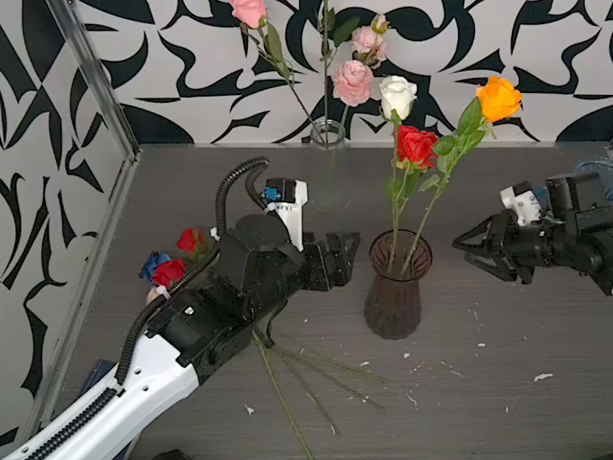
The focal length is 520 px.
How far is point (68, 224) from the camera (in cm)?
103.4
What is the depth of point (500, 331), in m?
0.940
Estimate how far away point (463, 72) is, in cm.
114.6
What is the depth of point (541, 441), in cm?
82.0
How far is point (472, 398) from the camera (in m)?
0.865
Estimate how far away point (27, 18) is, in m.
0.906
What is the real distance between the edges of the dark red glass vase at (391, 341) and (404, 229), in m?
0.228
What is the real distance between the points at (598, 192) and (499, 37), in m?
0.555
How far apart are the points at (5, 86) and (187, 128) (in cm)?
43.3
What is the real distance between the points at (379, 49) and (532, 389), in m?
0.645
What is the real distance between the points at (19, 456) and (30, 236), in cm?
59.9
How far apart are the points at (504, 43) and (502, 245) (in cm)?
57.4
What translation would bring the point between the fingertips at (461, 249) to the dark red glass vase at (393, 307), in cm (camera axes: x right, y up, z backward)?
-9.4, -12.1, -14.5
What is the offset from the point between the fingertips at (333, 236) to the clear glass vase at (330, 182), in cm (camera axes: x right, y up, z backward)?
-1.9, 8.6, -32.1
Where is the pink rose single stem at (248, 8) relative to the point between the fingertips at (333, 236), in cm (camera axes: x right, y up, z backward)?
-14.4, 36.6, -11.1
